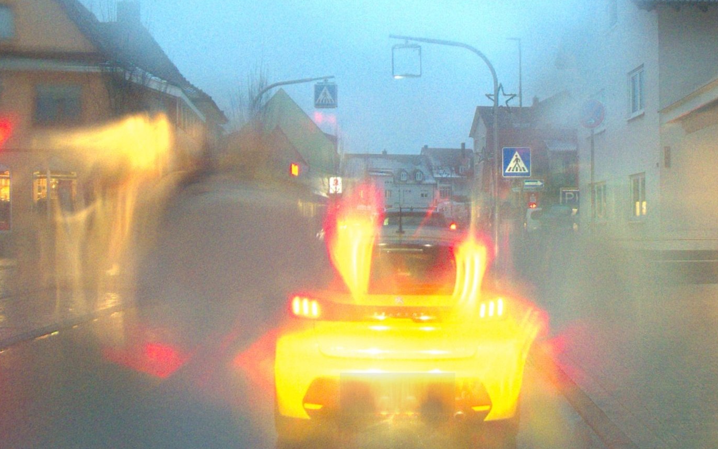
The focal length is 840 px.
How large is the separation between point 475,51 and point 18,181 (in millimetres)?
21172

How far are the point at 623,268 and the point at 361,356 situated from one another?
1698cm

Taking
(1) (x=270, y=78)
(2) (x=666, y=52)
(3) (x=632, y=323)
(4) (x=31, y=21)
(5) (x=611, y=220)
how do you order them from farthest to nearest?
1. (4) (x=31, y=21)
2. (1) (x=270, y=78)
3. (5) (x=611, y=220)
4. (2) (x=666, y=52)
5. (3) (x=632, y=323)

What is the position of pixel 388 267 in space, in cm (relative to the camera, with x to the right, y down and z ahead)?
(20, 27, 564)

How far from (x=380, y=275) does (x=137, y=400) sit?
313cm

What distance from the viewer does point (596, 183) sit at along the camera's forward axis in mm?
27197

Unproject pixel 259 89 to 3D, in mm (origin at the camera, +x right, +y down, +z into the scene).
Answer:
(-3361, -4355, 28824)

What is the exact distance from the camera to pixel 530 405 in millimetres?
5514

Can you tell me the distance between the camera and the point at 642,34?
73.0ft

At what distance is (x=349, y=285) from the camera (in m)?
5.40

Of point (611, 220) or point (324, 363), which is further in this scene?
point (611, 220)

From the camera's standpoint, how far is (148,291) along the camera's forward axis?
18075mm

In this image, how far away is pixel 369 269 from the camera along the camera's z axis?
5561 millimetres

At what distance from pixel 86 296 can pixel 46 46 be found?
21.2 m

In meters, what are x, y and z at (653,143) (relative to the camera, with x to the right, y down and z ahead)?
(7.65, -2.00, 21.38)

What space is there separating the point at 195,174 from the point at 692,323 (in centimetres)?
2754

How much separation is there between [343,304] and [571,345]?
516cm

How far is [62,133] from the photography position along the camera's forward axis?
114ft

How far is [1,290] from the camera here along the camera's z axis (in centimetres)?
1777

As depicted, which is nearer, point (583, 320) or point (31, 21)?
point (583, 320)

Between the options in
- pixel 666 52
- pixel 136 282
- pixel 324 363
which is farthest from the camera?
pixel 666 52

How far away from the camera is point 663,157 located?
2077cm

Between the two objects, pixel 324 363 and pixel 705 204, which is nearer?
pixel 324 363
